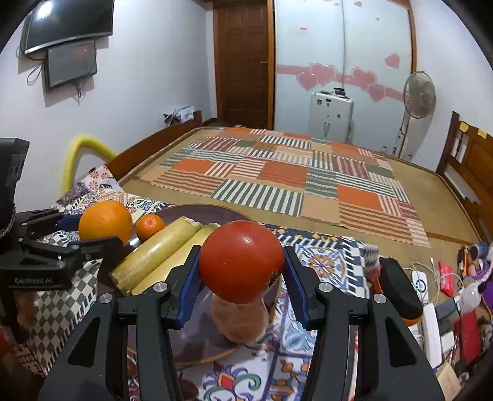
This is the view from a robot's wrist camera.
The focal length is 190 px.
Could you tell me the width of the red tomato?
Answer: 41mm
